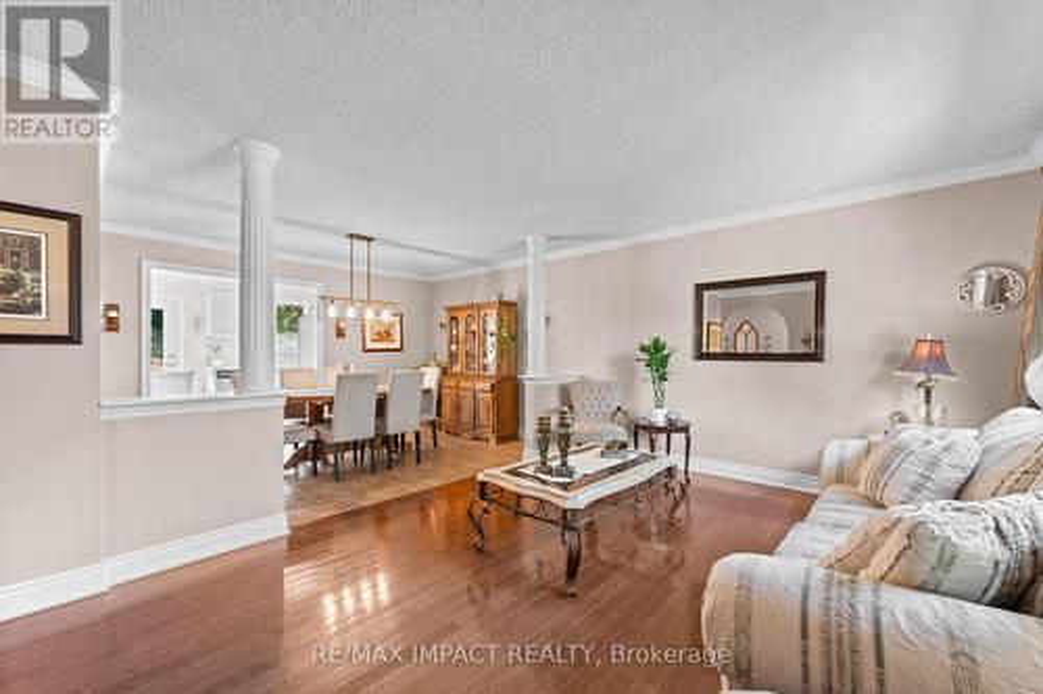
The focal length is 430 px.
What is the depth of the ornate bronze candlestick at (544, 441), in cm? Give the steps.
Edge pixels: (544, 415), (544, 473)
Physical span ≈ 36.2 cm
Apparent span = 473 − 415 = 58 px
Distance from the camera = focal length × physical span / apparent span = 430 × 36.2 / 58 = 268.4 cm
